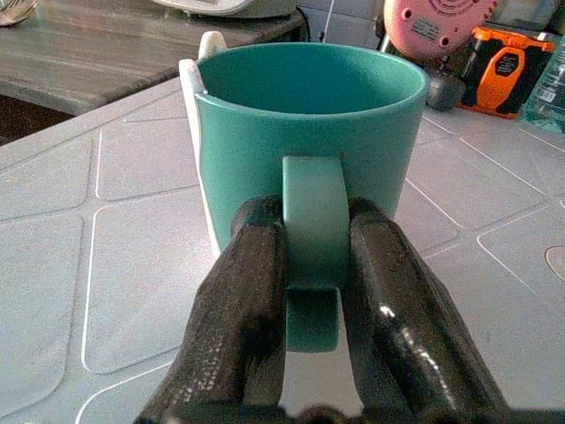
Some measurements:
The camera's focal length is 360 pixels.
more distant: the spot at (79,25) or the spot at (21,319)	the spot at (79,25)
viewer distance to the spot at (167,283)	5.9 inches
measured depth of the spot at (471,172)	11.2 inches
further back: the spot at (112,65) or the spot at (394,88)	the spot at (112,65)
true distance the spot at (471,172) to the spot at (21,319)	11.7 inches
